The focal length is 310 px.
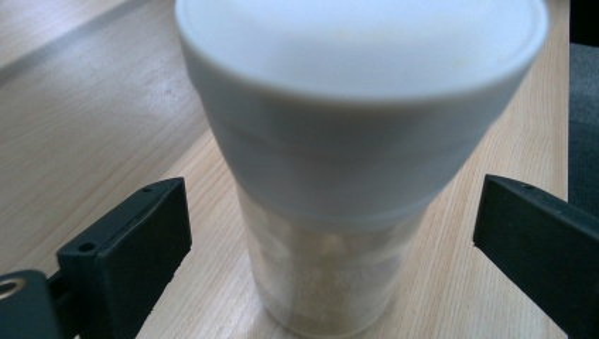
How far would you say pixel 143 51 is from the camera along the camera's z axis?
231mm

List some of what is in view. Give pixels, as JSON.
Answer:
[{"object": "white lid", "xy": [360, 85]}]

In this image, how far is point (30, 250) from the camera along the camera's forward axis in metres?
0.134

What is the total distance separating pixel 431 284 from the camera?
122mm

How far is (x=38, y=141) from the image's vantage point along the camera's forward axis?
176mm

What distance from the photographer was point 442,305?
0.385 feet

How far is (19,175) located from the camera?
0.159 meters

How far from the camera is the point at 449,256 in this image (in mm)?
129
